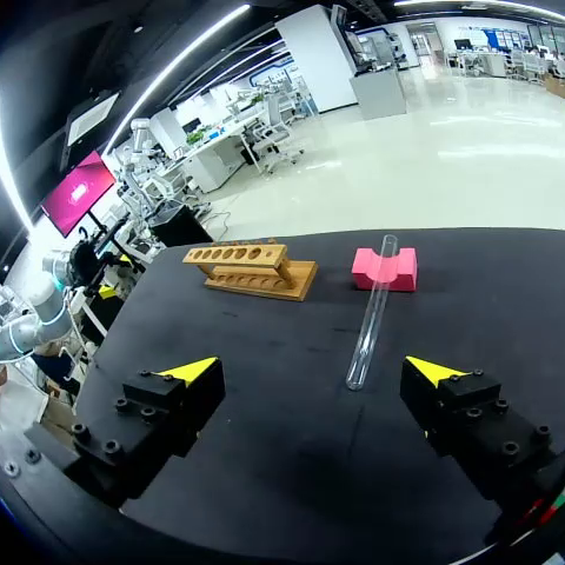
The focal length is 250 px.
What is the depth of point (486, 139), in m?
1.902
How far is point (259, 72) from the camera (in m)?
4.545
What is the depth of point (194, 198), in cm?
354.5
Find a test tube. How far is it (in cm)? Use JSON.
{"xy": [377, 300], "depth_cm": 30.6}
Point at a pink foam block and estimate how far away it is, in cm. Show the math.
Location: (398, 271)
Endpoints: (352, 270), (417, 270)
Span in the image = 417 - 352 = 65 px
Actual span ≈ 8.2 cm
Depth = focal length * actual span / span in the image = 250 * 8.2 / 65 = 31.5 cm
